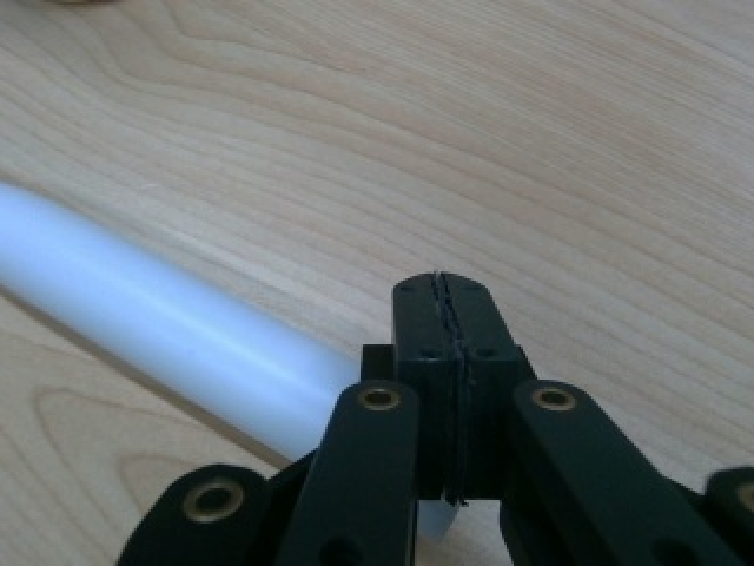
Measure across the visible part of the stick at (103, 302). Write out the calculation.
True size ~ 2.6 cm
Endpoints: (86, 337), (134, 245)
Size in pixels = sqrt((134 - 86)**2 + (337 - 245)**2) = 104 px
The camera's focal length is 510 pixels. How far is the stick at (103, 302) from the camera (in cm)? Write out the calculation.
Depth = focal length * true size / size in pixels = 510 * 2.6 / 104 = 12.8 cm
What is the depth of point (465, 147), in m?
0.160
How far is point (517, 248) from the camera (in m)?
0.145
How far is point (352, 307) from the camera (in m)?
0.136
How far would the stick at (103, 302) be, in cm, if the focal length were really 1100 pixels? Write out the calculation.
Depth = focal length * true size / size in pixels = 1100 * 2.6 / 104 = 27.5 cm
